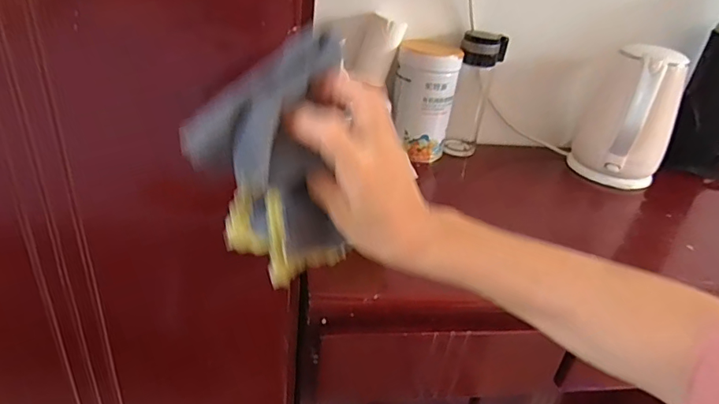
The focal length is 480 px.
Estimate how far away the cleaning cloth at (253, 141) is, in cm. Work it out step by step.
Endpoints: (277, 48), (280, 288)
Actual size ≈ 18.6 cm
Size in pixels = √((280 − 277)² + (288 − 48)²) = 240 px
Distance from the camera = focal length × actual size / size in pixels = 480 × 18.6 / 240 = 37.2 cm
